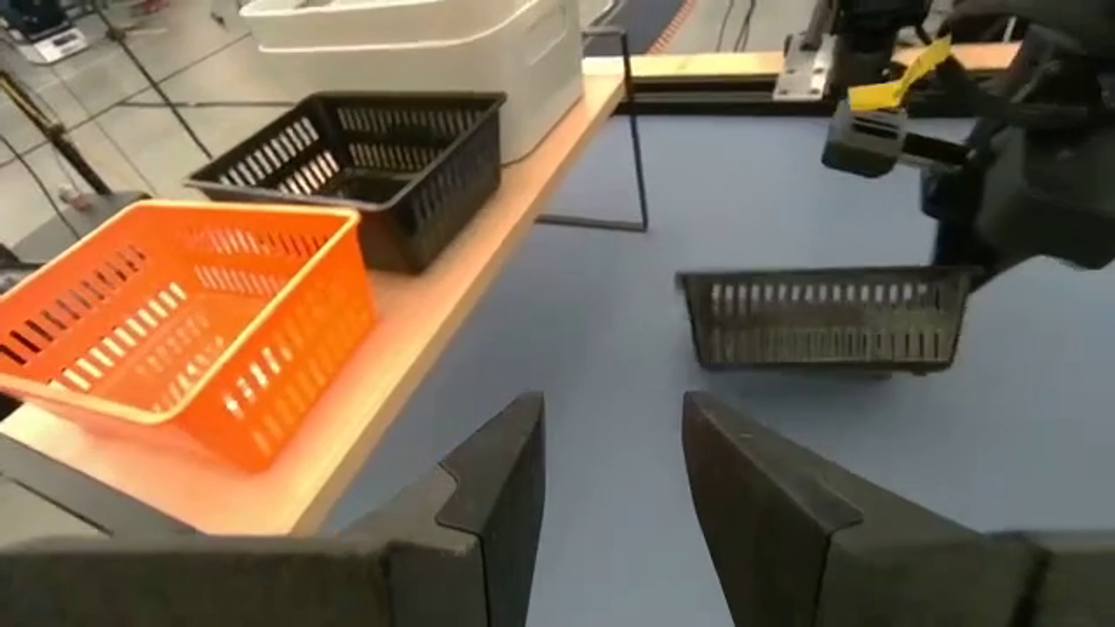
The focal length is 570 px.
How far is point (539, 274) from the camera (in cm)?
51.7
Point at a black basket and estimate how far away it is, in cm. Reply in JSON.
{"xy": [389, 155], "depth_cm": 37.1}
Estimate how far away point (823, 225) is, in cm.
48.3
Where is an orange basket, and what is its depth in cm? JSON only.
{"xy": [187, 328], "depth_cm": 30.6}
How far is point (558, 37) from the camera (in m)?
0.361
